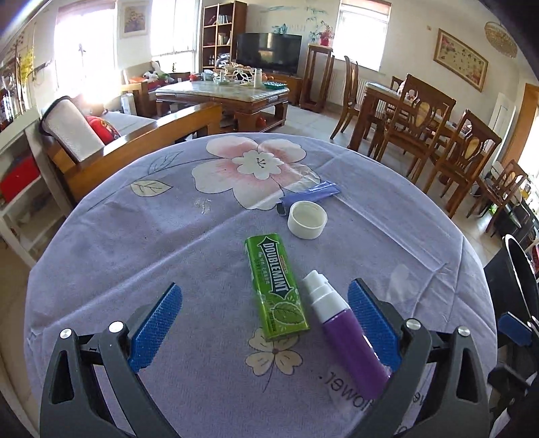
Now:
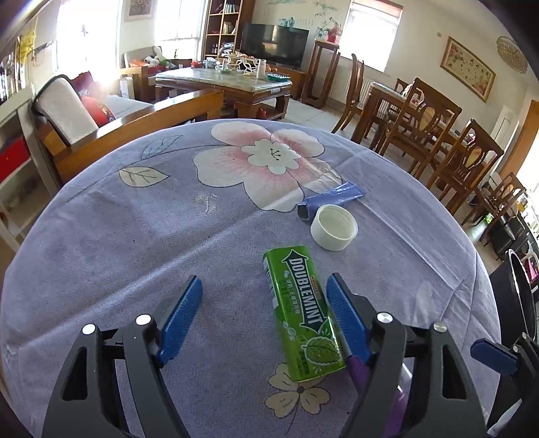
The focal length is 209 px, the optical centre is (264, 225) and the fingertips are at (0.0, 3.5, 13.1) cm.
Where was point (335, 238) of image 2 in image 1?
[305, 227]
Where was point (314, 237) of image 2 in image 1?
[290, 228]
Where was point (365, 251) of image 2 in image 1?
[337, 238]
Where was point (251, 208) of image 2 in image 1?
[238, 208]
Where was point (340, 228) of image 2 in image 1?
[311, 219]
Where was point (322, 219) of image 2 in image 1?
[295, 213]
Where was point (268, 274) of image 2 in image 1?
[247, 256]
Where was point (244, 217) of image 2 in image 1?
[233, 215]
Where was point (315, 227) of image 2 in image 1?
[290, 220]
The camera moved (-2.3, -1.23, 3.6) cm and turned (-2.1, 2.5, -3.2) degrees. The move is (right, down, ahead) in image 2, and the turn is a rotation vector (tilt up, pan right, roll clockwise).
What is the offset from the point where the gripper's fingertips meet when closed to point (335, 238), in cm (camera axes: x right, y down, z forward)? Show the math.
In image 1: (305, 227)
Lens distortion: small
Without the rotation = (305, 227) rotated by (2.1, -2.5, 3.2) degrees = (296, 221)
Shift in x = 296 - 335 = -39 px
Pixels from centre = 296 - 264 = 32 px
Depth = (focal length × move right - pixels from centre × move ahead) / shift = (209 × (-2.3) - 32 × 3.6) / (-39) = (-480.7 - 115.2) / (-39) = -595.9 / (-39) = 15.3 cm
Right of the camera ≈ 5.4 cm
Down from the camera ≈ 1.0 cm
Offset = (right, down, depth) - fingertips = (5.4, 1.0, 15.3) - (0.0, 3.5, 13.1) = (5.4, -2.5, 2.2) cm
Would closing now pinch that exact spot? no
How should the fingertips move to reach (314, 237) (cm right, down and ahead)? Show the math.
In image 1: (290, 228)
Lens distortion: small
Without the rotation = (290, 228) rotated by (2.1, -2.5, 3.2) degrees = (281, 222)
Shift in x = 281 - 314 = -33 px
Pixels from centre = 281 - 264 = 17 px
Depth = (focal length × move right - pixels from centre × move ahead) / shift = (209 × (-2.3) - 17 × 3.6) / (-33) = (-480.7 - 61.2) / (-33) = -541.9 / (-33) = 16.4 cm
Right of the camera = (x - centre x) × depth / focal length = (314 - 264) × 16.4 / 209 = 3.9 cm
Down from the camera = (y - centre y) × depth / focal length = (237 - 225) × 16.4 / 209 = 0.9 cm
Offset = (right, down, depth) - fingertips = (3.9, 0.9, 16.4) - (0.0, 3.5, 13.1) = (3.9, -2.6, 3.3) cm
Would closing now pinch that exact spot? no
